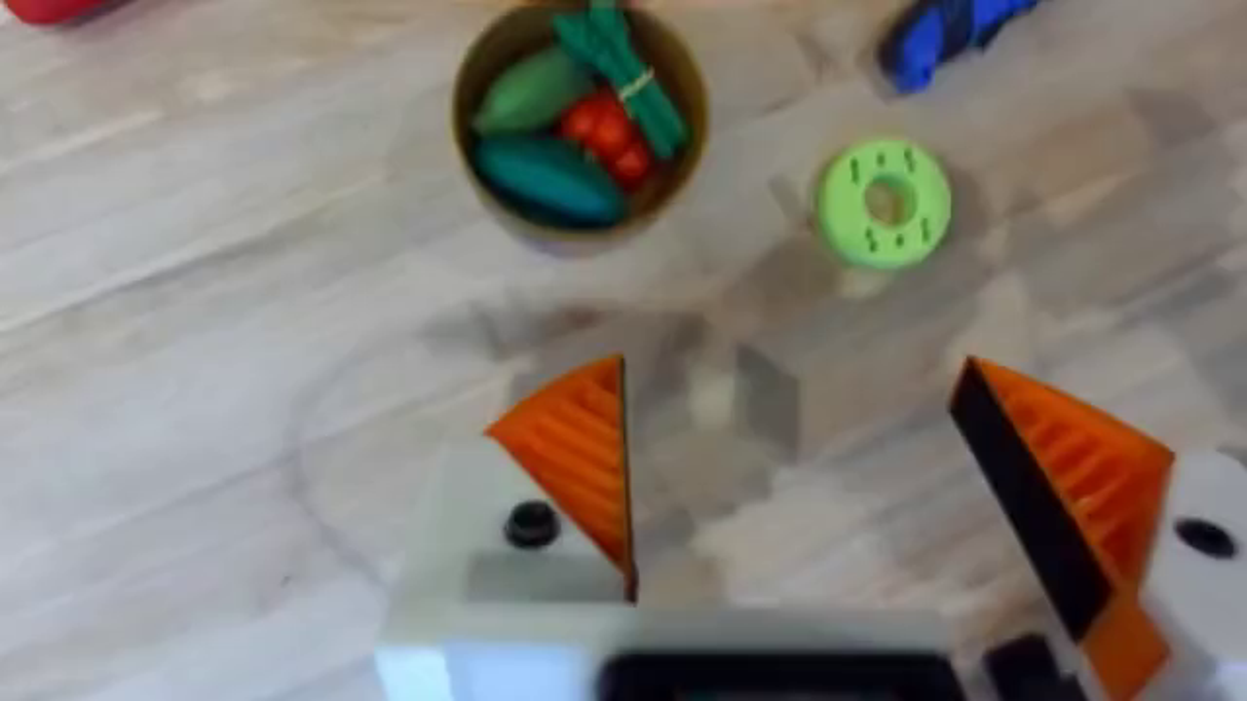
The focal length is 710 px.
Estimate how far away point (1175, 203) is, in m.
0.513
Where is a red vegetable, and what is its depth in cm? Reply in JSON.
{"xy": [599, 127], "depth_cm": 41.3}
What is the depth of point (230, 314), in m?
0.449
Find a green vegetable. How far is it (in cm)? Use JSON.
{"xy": [542, 84], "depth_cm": 39.3}
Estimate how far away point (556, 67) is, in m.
0.397
